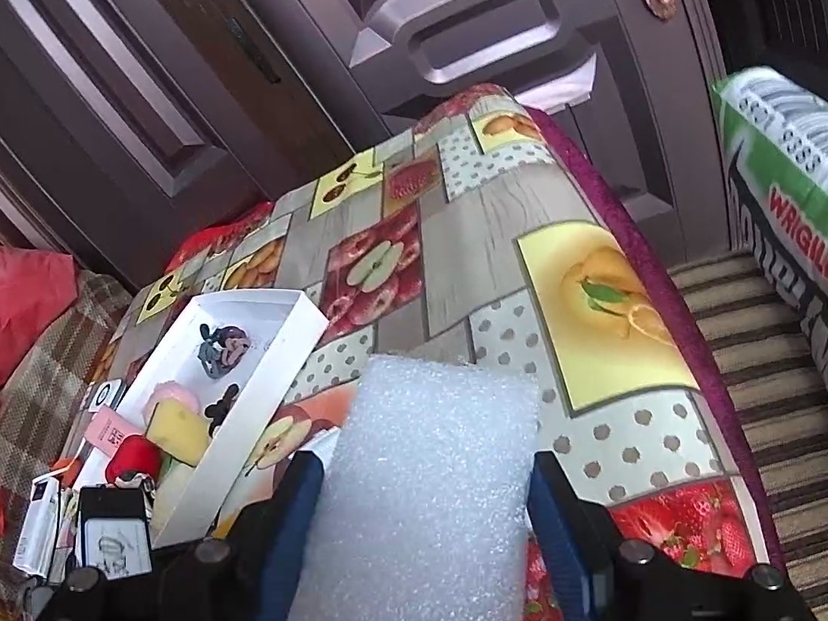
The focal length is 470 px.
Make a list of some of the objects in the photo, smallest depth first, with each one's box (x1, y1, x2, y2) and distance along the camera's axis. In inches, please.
1. white rectangular tray: [76, 289, 328, 547]; 13.0 in
2. yellow sponge: [146, 398, 210, 466]; 14.4 in
3. pink box: [85, 406, 144, 459]; 17.1 in
4. gray figurine: [198, 324, 251, 380]; 17.7 in

